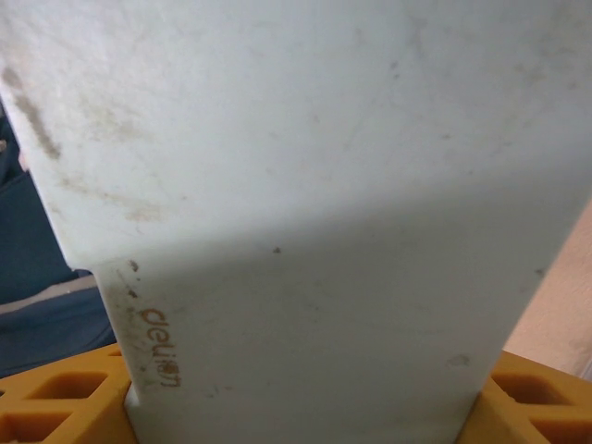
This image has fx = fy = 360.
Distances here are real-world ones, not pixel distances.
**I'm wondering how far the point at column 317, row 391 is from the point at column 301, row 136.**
4.4 cm

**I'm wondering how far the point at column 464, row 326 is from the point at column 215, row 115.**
4.8 cm

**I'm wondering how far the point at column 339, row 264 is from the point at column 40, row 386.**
5.9 cm

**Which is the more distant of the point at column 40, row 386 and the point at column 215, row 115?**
The point at column 40, row 386

